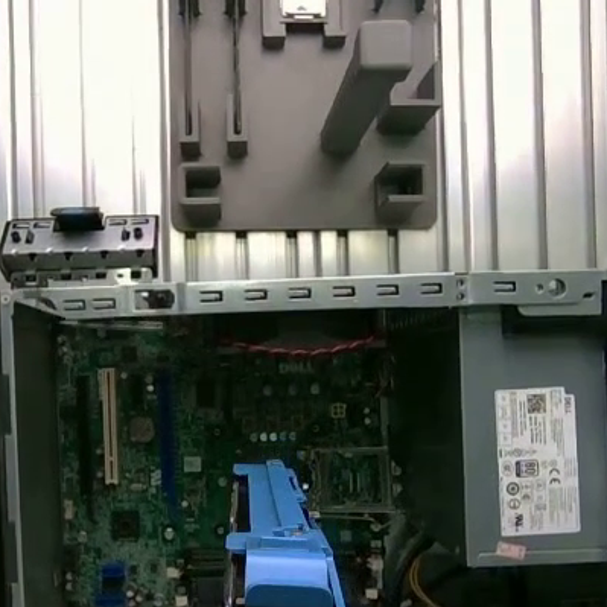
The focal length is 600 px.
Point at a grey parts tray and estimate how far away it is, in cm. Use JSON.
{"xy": [305, 120], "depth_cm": 46.4}
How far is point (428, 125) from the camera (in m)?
0.47
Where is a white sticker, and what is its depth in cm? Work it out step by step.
Location: (534, 417)
Endpoints: (534, 388), (541, 534)
Apparent span = sqrt((541 - 534)**2 + (534 - 388)**2) = 146 px
Actual span ~ 7.7 cm
Distance from the camera = focal length * actual span / apparent span = 600 * 7.7 / 146 = 31.6 cm
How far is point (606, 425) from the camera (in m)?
0.32
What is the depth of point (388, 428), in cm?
45.3
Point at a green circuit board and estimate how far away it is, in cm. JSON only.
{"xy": [166, 406], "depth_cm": 45.3}
